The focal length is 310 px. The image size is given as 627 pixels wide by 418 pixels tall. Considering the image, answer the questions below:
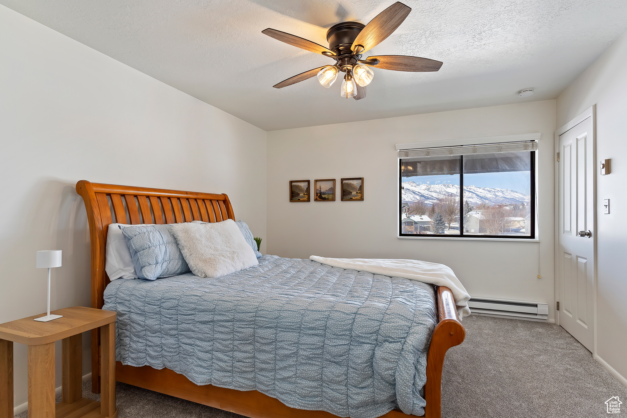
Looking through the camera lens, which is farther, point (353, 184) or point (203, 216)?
point (353, 184)

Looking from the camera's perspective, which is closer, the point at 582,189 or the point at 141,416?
the point at 141,416

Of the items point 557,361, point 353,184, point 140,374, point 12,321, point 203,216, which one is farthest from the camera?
point 353,184

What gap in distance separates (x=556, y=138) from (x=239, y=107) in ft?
11.9

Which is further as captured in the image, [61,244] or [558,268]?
[558,268]

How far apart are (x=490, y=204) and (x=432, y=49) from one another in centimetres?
227

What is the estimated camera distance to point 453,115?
12.8ft

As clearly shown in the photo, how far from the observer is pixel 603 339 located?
247 cm

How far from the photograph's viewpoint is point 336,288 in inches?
78.2

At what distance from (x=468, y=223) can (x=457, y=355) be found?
186 centimetres

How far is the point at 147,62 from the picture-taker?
8.56 feet

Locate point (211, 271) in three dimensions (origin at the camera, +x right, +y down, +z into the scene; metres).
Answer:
(-0.76, 0.46, 2.32)

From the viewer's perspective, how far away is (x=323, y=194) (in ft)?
14.9

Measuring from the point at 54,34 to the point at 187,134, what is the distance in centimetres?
130

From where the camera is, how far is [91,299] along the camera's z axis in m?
2.30

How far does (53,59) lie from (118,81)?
47 cm

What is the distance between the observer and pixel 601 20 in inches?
80.7

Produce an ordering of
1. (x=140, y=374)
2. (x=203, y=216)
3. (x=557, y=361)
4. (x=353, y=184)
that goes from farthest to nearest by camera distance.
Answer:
(x=353, y=184) → (x=203, y=216) → (x=557, y=361) → (x=140, y=374)

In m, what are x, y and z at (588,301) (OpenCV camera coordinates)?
(2.42, 0.82, 2.73)

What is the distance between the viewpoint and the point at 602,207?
8.25ft

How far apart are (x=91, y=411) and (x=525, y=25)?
144 inches

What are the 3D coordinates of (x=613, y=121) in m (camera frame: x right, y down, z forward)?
(2.30, -0.67, 2.39)

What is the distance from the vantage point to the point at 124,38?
2.27 meters
